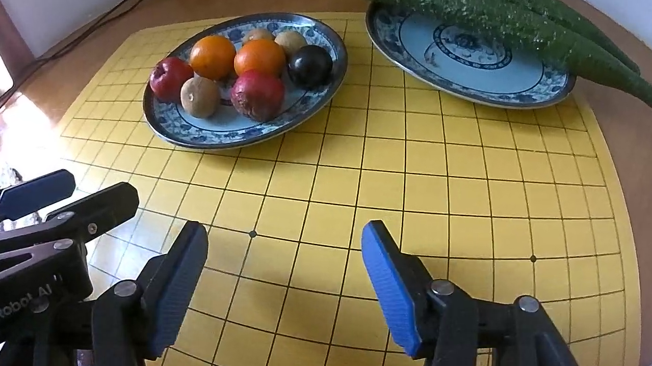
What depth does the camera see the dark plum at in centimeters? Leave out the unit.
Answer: 18.5
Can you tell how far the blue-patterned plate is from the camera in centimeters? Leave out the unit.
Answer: 18.9
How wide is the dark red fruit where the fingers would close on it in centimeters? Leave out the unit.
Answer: 3.1
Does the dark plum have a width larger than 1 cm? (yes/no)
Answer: Yes
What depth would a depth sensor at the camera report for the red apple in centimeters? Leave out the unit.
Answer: 19.5
